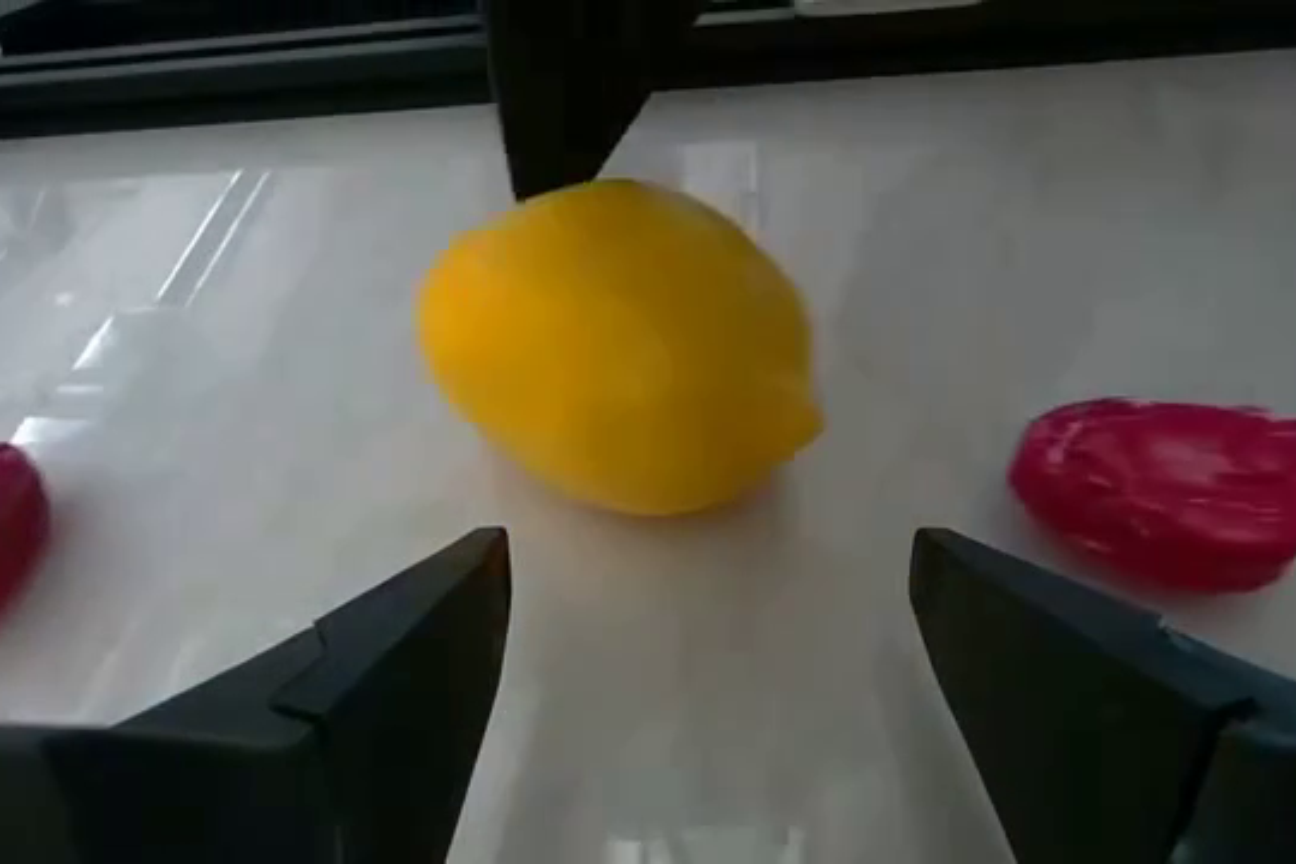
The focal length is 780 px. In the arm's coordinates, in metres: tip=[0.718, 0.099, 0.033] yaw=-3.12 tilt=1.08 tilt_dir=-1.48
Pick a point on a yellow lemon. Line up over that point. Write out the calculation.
Yellow lemon: pixel (618, 349)
Spot straight below the gripper: (727, 646)
Error right in the picture ≈ -0.011 m
Error up in the picture ≈ 0.025 m
Picture right, in the arm's axes = (cos(yaw), sin(yaw)) = (cos(-3.12), sin(-3.12)) = (-1.000, -0.022)
Picture up, in the arm's axes = (-sin(yaw), cos(yaw)) = (0.022, -1.000)
Move = error right × picture right + error up × picture up = -0.011 × (-1.000, -0.022) + 0.025 × (0.022, -1.000) = (0.012, -0.025) m
Target = tip + move = (0.718, 0.099) + (0.012, -0.025) = (0.730, 0.074) m
Length of the move = √(0.012² + (-0.025)²) = 0.028 m
Lined up already (within 0.02 m)? 0.028 ≥ 0.02, so no
